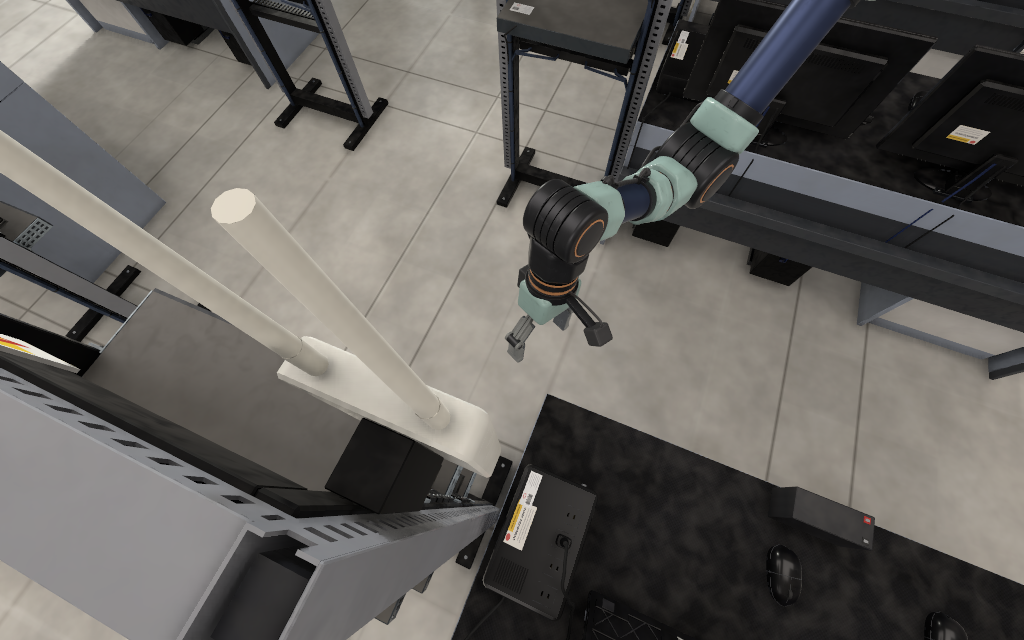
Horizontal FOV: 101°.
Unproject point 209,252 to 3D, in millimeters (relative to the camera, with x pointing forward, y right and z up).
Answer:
(2102, -1501, 335)

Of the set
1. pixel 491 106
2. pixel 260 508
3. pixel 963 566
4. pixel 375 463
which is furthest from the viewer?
pixel 491 106

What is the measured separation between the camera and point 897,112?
1397 millimetres

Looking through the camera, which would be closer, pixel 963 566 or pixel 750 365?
pixel 963 566

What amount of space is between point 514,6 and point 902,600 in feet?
6.05

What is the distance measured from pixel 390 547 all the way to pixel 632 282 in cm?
188.3

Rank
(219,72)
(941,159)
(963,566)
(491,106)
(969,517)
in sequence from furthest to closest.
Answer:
(219,72) > (491,106) > (969,517) > (941,159) > (963,566)

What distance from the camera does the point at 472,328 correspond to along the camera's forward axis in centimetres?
191.1

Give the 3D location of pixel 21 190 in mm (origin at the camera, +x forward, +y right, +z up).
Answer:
(1689, -1957, 517)

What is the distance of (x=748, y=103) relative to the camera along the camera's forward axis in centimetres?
56.6

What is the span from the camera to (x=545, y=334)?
189.3 centimetres

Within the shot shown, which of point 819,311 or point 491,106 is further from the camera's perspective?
point 491,106

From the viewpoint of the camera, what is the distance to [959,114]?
42.92 inches

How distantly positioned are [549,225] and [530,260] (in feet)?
0.21

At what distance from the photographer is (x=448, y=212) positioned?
2.17 metres

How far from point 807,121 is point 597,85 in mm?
1520

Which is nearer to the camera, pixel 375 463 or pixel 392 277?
pixel 375 463

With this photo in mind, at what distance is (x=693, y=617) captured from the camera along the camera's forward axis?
85.9 centimetres

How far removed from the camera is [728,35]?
1158 mm

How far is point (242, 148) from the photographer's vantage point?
2.37 m

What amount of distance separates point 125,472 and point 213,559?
0.06 meters

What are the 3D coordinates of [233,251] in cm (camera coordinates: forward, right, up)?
(210.1, -138.2, 34.0)

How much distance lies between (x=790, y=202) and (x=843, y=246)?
243mm
